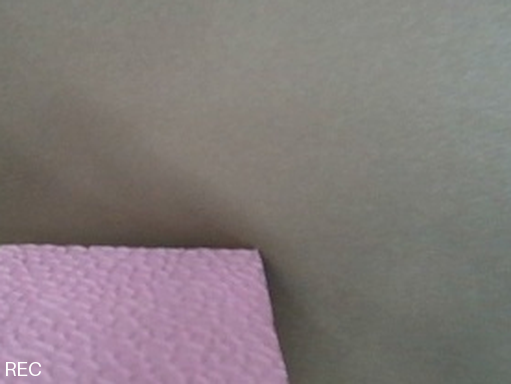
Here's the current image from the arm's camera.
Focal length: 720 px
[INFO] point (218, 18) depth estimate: 5.9 inches.
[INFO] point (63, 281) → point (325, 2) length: 3.1 inches.
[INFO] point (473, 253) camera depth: 6.5 inches.
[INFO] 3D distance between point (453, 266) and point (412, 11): 2.2 inches.
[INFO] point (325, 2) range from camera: 5.9 inches.
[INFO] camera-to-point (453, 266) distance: 6.5 inches.
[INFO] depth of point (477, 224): 6.4 inches.
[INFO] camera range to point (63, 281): 5.7 inches.
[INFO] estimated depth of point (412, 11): 5.9 inches.
